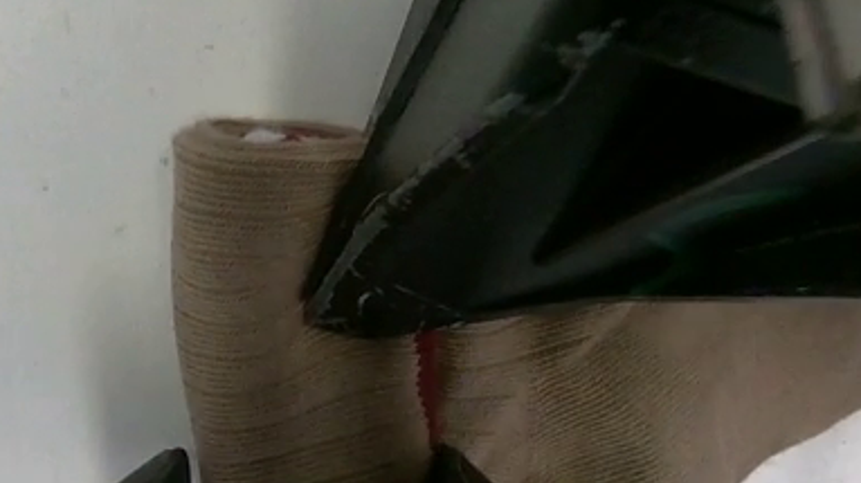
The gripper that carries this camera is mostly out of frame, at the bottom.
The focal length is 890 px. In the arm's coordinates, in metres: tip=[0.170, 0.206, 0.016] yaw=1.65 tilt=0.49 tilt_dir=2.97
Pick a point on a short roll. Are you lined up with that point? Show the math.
Short roll: pixel (288, 389)
Going straight down, the gripper lands at: (308, 471)
Gap right in the image ≈ -0.003 m
Gap up in the image ≈ 0.019 m
Image right, in the arm's axes = (cos(yaw), sin(yaw)) = (cos(1.65), sin(1.65)) = (-0.079, 0.997)
Image up, in the arm's axes = (-sin(yaw), cos(yaw)) = (-0.997, -0.079)
Move = gap right * image right + gap up * image up = -0.003 * (-0.079, 0.997) + 0.019 * (-0.997, -0.079) = (-0.019, -0.004) m
Target = tip + move = (0.170, 0.206) + (-0.019, -0.004) = (0.151, 0.202) m
Length of the move = sqrt((-0.019)^2 + (-0.004)^2) = 0.019 m
Lined up (within 0.02 m)? 0.019 < 0.02, so yes
